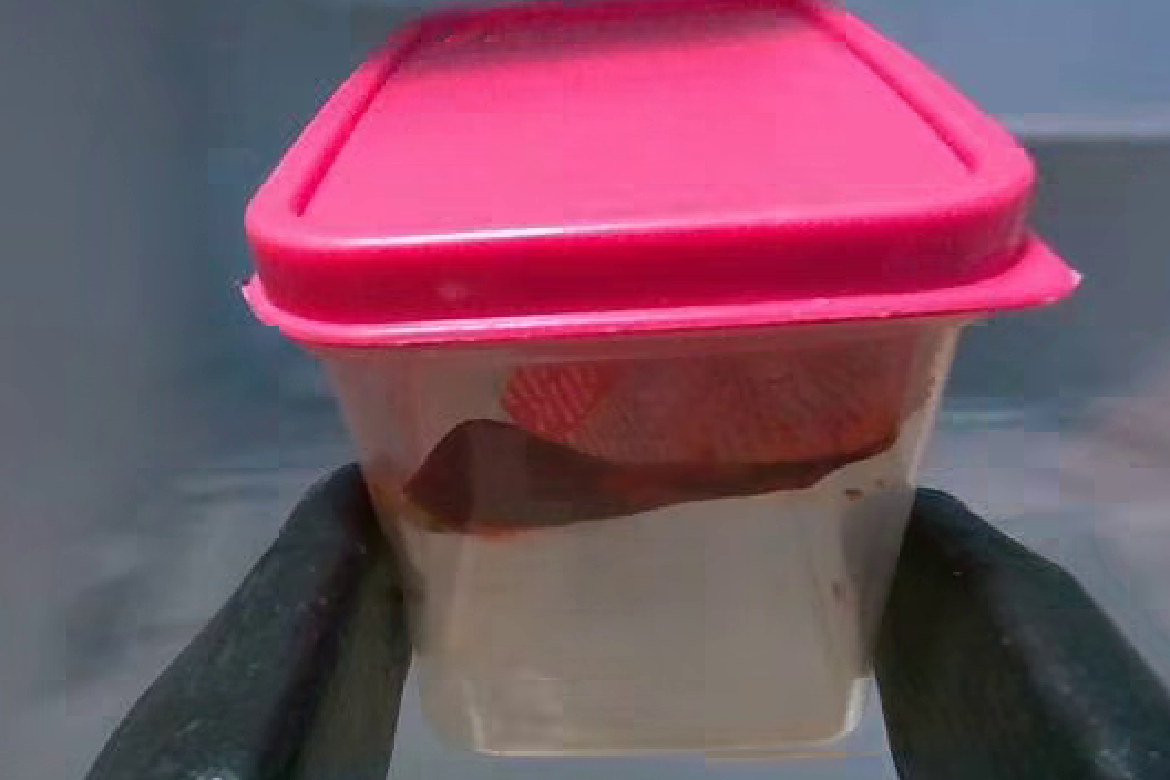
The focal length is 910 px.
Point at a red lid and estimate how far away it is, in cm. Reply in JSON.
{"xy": [699, 160], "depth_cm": 7.3}
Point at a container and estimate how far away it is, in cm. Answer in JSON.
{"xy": [634, 271], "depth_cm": 6.3}
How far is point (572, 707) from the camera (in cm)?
10.1
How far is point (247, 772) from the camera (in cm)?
5.8
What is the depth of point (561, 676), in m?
0.098
